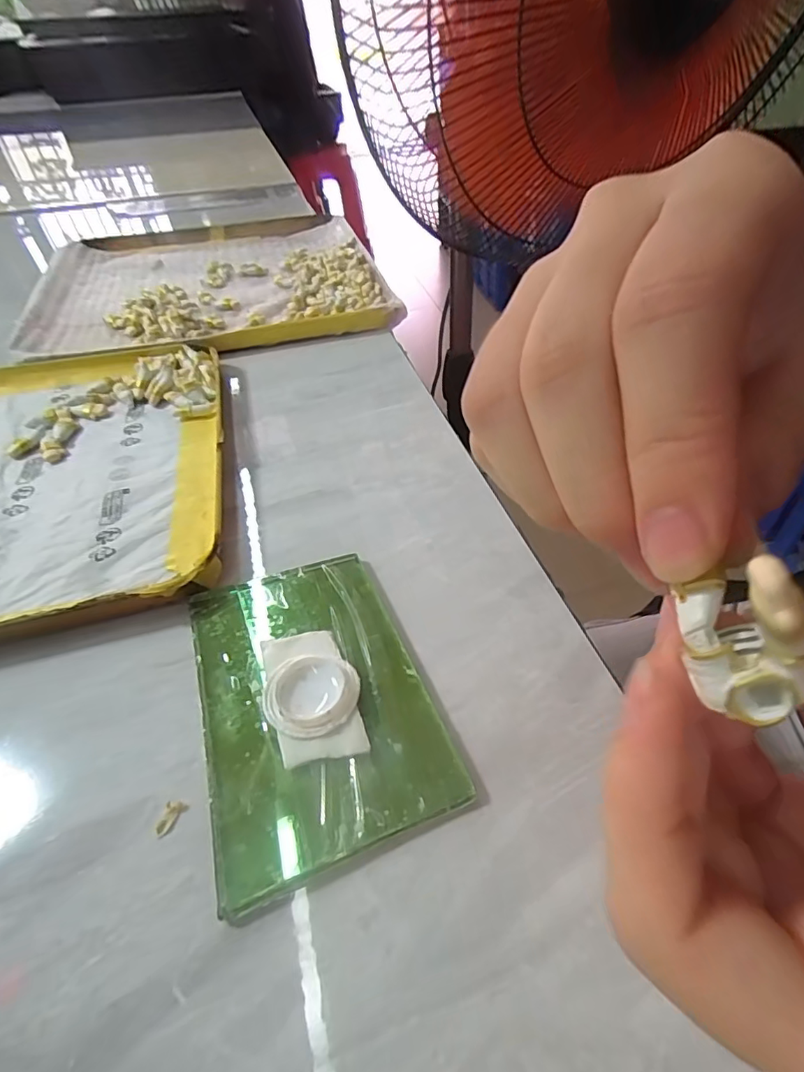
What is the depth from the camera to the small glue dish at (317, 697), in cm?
15.9
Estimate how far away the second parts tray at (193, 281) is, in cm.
40.3
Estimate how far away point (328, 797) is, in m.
0.163
